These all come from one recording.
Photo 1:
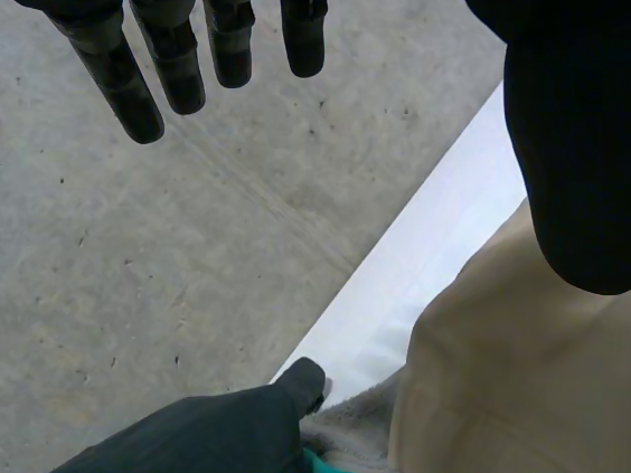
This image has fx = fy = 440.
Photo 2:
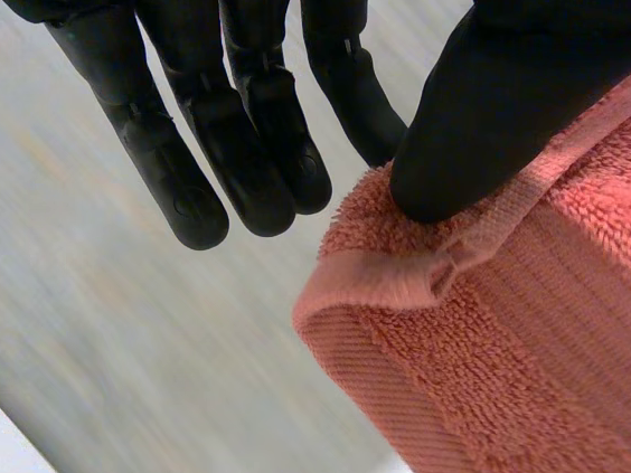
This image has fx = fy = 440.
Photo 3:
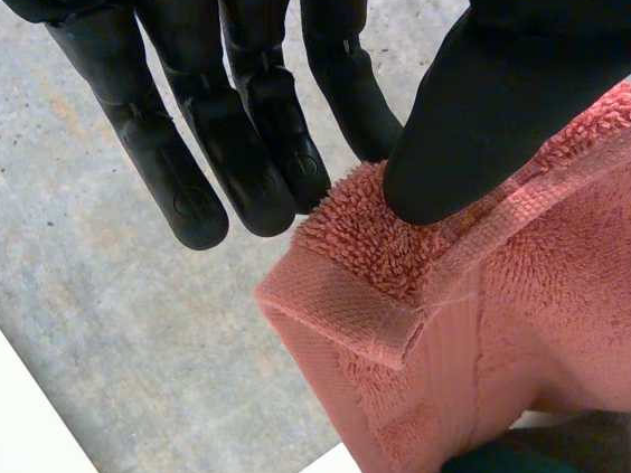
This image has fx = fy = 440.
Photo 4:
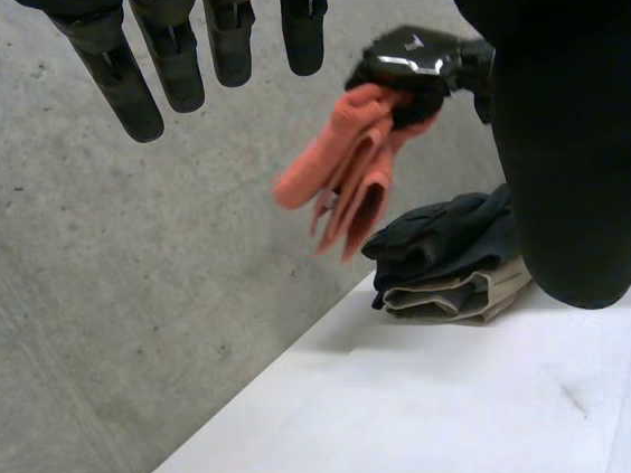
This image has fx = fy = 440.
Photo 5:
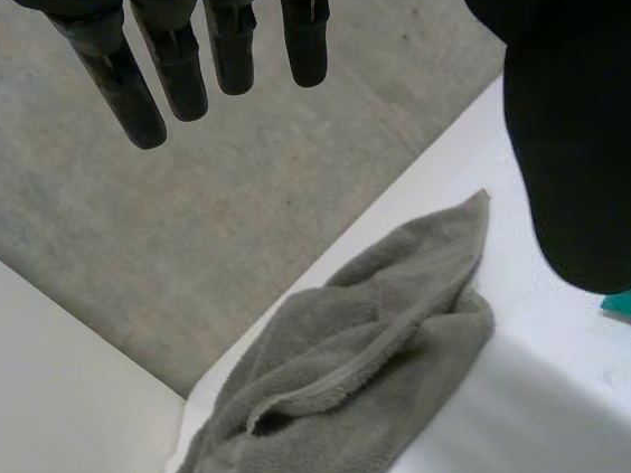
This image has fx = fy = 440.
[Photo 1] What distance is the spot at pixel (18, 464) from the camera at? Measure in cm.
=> 44.0 centimeters
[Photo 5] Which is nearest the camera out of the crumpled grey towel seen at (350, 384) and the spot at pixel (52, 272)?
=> The crumpled grey towel seen at (350, 384)
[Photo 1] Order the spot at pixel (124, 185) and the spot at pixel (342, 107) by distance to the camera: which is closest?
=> The spot at pixel (124, 185)
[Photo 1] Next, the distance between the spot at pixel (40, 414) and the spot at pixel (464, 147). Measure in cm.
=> 55.7 centimeters
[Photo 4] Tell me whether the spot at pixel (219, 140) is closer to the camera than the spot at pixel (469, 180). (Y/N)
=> Y
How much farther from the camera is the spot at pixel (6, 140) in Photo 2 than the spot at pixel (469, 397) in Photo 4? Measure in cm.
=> 9.5 centimeters
